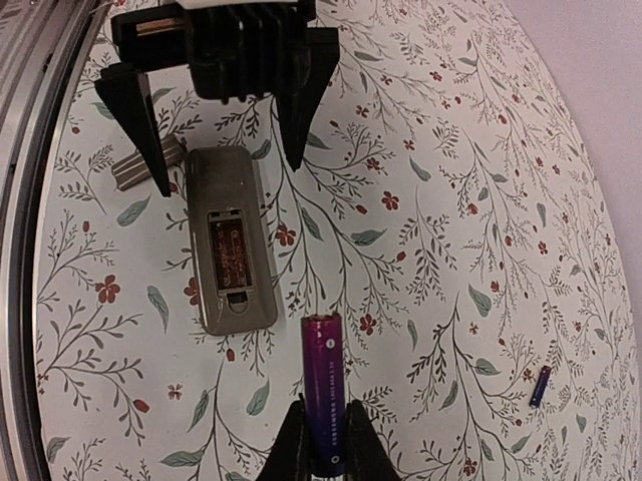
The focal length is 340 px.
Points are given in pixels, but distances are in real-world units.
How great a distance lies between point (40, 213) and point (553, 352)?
0.487 m

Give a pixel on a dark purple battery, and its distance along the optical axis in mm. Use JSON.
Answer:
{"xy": [323, 391], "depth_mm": 85}

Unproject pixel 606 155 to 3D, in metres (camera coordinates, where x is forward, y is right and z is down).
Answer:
(0.422, 0.472, -0.137)

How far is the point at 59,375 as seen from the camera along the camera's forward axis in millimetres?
168

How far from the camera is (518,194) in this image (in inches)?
13.48

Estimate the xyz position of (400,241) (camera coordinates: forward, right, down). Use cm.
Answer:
(27.5, 6.4, 0.2)

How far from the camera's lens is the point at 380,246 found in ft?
0.877

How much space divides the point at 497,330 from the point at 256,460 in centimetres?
22.9

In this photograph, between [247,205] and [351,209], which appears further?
[351,209]

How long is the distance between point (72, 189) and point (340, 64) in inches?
10.78

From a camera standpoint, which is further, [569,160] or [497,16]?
[497,16]

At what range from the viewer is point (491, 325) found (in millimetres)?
277

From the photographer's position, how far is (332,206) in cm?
26.5

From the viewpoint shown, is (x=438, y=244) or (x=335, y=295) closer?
(x=335, y=295)

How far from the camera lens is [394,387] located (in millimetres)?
235

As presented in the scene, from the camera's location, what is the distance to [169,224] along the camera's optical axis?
223 mm

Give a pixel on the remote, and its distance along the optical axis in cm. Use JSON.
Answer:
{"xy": [229, 241], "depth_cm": 21.3}

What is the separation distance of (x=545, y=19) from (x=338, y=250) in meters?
0.659

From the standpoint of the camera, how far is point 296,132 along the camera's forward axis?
0.643 ft
